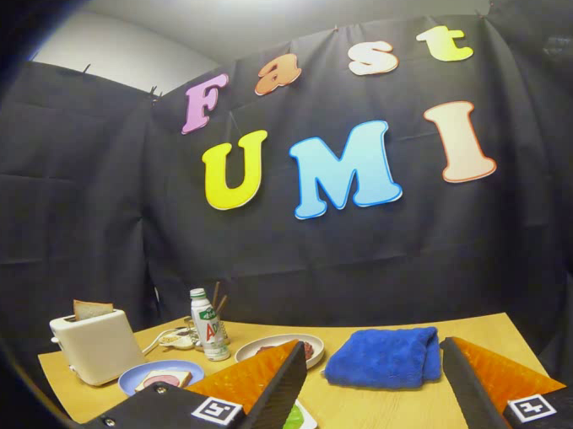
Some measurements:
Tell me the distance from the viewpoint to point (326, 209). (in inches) 30.3 inches
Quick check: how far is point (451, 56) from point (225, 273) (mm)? 1094 millimetres
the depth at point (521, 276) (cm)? 49.7 centimetres
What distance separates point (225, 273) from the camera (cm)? 92.6 centimetres
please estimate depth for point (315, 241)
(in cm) 77.8 centimetres
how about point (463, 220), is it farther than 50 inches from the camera Nope
